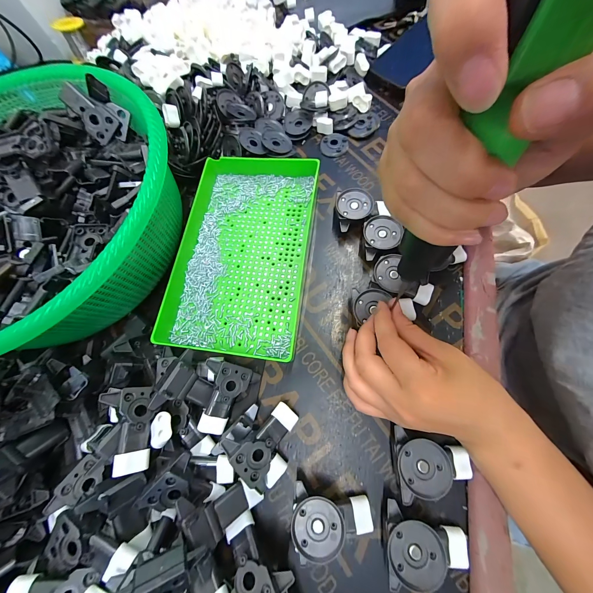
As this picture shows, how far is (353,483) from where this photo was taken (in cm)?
23.3

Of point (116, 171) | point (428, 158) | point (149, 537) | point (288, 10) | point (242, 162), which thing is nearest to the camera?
point (428, 158)

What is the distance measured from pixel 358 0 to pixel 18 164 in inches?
24.61

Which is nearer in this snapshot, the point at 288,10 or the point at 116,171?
the point at 116,171

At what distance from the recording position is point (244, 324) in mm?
277

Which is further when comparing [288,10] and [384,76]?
[288,10]

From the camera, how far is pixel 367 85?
38.8 centimetres

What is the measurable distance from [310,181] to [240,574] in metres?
0.392

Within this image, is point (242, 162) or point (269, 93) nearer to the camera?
point (242, 162)

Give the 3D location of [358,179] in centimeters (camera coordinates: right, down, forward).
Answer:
(8.4, -15.8, 33.9)

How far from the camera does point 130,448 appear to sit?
0.208 meters

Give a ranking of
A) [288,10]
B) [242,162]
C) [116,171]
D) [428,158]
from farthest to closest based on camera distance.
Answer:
1. [288,10]
2. [242,162]
3. [116,171]
4. [428,158]

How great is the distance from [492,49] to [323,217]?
0.255 m

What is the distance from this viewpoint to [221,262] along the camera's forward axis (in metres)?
0.303

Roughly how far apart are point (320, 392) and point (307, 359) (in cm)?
3.7

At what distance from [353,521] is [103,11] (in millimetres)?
851

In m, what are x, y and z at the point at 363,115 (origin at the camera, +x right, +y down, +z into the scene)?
(0.097, -0.262, 0.363)

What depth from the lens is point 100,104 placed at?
275mm

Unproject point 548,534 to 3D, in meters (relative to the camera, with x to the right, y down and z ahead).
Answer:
(0.194, 0.183, 0.192)

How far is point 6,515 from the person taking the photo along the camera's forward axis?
22.0 centimetres

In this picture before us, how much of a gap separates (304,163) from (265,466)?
12.93 inches

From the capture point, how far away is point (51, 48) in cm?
47.1

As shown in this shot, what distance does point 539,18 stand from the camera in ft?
0.235
